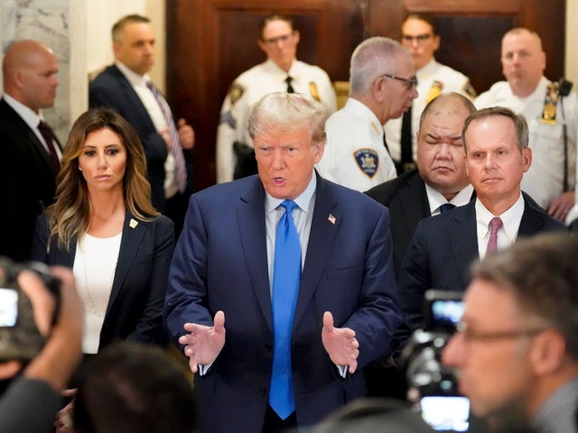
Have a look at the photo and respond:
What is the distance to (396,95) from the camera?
453 inches

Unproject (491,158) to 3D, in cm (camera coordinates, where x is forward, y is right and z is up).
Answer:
(836, 71, 21)

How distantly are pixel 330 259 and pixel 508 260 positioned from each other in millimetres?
3703

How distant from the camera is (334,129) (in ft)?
36.2

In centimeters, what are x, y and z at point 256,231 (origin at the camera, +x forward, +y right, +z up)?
(797, -11, -5)

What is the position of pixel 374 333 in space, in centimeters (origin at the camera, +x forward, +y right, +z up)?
(774, 28, -38)

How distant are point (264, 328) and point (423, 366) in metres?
2.96

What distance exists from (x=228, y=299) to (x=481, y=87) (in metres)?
9.74

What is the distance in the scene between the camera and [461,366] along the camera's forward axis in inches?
171

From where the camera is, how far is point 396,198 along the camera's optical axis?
9.61 metres

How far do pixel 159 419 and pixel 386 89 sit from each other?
773cm

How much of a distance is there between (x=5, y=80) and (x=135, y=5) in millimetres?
4617

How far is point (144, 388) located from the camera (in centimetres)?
390

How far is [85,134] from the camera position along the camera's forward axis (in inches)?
377

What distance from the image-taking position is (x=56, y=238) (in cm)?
927

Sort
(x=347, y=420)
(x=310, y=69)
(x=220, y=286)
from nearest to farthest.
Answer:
(x=347, y=420) → (x=220, y=286) → (x=310, y=69)

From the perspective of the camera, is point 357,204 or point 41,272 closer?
point 41,272

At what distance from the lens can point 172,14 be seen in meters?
17.7

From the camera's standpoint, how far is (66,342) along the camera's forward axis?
4.08 meters

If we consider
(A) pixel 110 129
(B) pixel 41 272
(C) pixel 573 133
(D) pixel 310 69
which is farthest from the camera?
(D) pixel 310 69

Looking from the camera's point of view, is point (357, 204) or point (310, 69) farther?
point (310, 69)

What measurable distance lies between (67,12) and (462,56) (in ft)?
13.7
